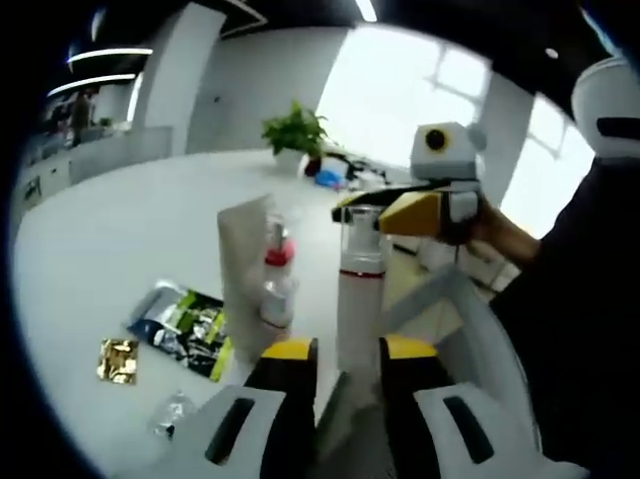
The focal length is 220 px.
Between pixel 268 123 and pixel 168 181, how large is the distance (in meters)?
0.609

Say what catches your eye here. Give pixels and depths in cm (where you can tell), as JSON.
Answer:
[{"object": "small gold foil packet", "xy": [118, 362]}, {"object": "red collar", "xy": [280, 254], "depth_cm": 19.7}, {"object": "thin red band", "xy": [362, 274]}, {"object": "broad white table", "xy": [118, 249]}, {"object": "green-and-black printed sachet", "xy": [187, 329], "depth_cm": 21.8}, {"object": "potted green plant", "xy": [294, 134], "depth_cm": 92.1}]

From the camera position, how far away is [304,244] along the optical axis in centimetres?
48.0

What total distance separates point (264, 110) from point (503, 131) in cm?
281.6

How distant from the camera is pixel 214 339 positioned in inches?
8.75

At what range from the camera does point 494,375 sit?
0.102m

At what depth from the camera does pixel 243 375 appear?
196 mm

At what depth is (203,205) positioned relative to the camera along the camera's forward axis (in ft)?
1.725

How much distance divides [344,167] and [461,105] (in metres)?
1.866

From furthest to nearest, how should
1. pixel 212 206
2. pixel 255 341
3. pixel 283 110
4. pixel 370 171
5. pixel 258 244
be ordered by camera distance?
pixel 283 110 > pixel 370 171 > pixel 212 206 > pixel 255 341 > pixel 258 244

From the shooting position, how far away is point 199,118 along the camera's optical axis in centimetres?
242.2

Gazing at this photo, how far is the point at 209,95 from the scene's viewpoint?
227.0 centimetres

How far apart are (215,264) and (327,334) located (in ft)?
0.724

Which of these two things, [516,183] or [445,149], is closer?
[445,149]

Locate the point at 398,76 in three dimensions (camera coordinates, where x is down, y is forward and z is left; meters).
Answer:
(-1.802, 1.741, -0.793)

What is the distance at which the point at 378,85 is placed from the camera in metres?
1.858

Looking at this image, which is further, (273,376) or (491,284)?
(491,284)

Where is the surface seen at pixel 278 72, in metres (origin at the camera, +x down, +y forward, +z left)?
(-2.074, 2.052, 0.575)
